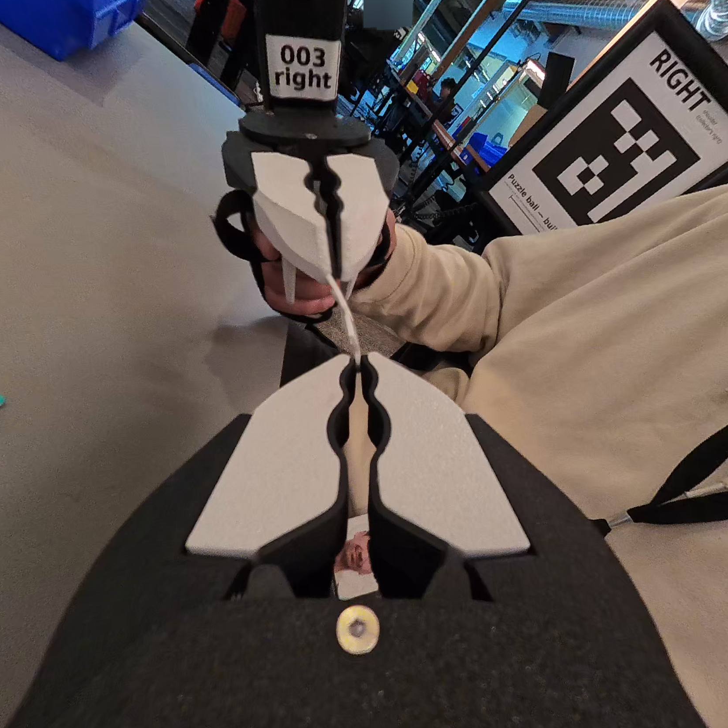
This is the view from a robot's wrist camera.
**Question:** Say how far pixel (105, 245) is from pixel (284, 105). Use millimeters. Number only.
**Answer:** 142

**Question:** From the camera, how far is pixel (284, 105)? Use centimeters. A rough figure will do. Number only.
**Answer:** 22

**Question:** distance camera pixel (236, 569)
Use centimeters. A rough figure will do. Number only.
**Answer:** 6

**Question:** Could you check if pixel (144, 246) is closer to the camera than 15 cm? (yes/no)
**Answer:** No

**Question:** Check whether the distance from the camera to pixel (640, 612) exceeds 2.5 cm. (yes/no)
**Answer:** Yes

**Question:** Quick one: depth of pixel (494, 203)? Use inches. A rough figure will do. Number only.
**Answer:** 25

